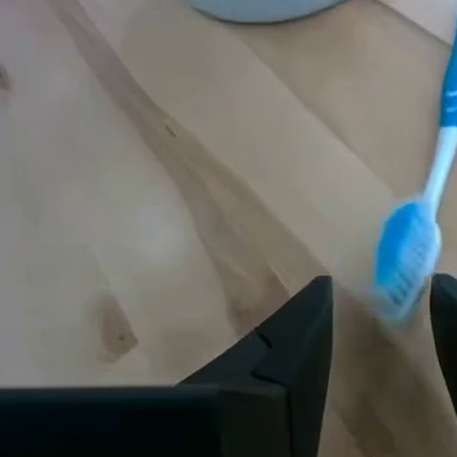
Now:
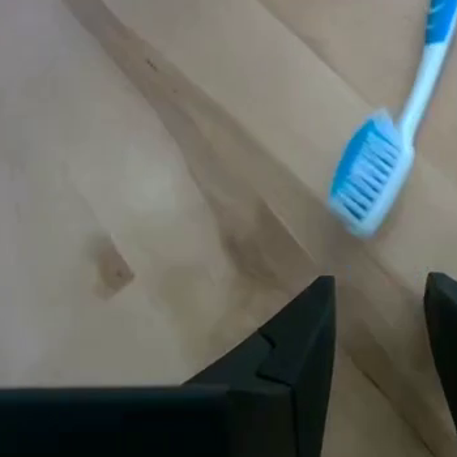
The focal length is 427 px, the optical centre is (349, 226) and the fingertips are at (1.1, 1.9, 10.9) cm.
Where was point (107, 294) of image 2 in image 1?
[108, 359]
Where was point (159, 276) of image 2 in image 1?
[163, 341]
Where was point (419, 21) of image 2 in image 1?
[433, 102]
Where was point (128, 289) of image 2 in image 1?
[131, 354]
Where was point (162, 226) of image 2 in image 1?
[169, 290]
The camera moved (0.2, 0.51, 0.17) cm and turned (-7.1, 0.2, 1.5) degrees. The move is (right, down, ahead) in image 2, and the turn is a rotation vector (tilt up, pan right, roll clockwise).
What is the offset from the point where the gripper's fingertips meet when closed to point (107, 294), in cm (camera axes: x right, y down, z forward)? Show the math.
Match in image 1: (108, 359)
Lens distortion: small
With the camera's turn undone = (108, 359) rotated by (7.1, -0.2, -1.5) degrees = (116, 309)
Parallax in y = 309 - 294 = 15 px
Pixels from centre = 309 - 226 = 83 px
Depth = (focal length × move down - pixels from centre × move ahead) / parallax = (427 × 0.51 - 83 × 0.17) / 15 = (217.77 - 14.11) / 15 = 203.66 / 15 = 13.6 cm
Right of the camera = (x - centre x) × depth / focal length = (107 - 349) × 13.6 / 427 = -7.7 cm
Down from the camera = (y - centre y) × depth / focal length = (294 - 226) × 13.6 / 427 = 2.2 cm
Offset = (right, down, depth) - fingertips = (-7.7, 2.2, 13.6) - (1.1, 1.9, 10.9) = (-8.8, 0.3, 2.7) cm
Is that point where the fingertips would close? no
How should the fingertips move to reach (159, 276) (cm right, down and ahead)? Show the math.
Match in image 1: (163, 341)
Lens distortion: small, but there's too little parallax to triangulate reliably
Estimated depth ≈ 12.6 cm
Right of the camera = (x - centre x) × depth / focal length = (159 - 349) × 12.6 / 427 = -5.6 cm
Down from the camera = (y - centre y) × depth / focal length = (276 - 226) × 12.6 / 427 = 1.5 cm
Offset = (right, down, depth) - fingertips = (-5.6, 1.5, 12.6) - (1.1, 1.9, 10.9) = (-6.7, -0.4, 1.7) cm
Is that point where the fingertips would close? no
